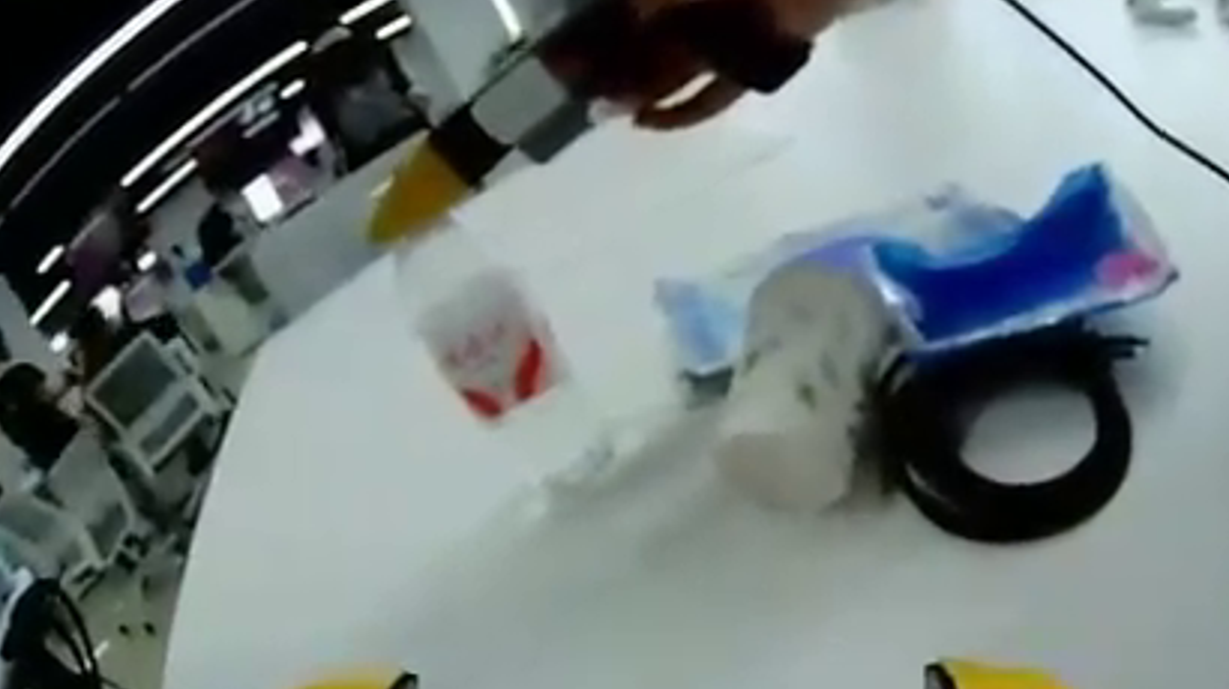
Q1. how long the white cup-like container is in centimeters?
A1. 9.9 cm.

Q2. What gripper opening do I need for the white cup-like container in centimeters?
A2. 5.3 cm.

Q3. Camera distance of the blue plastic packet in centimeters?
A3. 25.3 cm.

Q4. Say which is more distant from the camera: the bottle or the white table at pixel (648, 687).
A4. The bottle.

